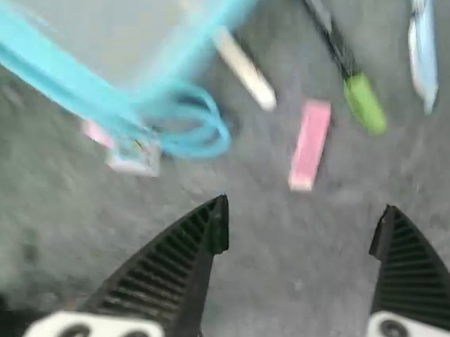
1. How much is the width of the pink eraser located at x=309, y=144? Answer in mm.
18 mm
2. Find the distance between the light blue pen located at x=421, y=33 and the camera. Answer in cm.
23.1 cm
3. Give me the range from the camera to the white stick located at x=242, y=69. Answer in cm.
22.6 cm
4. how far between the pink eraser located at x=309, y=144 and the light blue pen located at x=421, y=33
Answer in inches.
3.9 in
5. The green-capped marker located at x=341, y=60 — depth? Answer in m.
0.235 m
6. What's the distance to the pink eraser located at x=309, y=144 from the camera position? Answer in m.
0.238 m
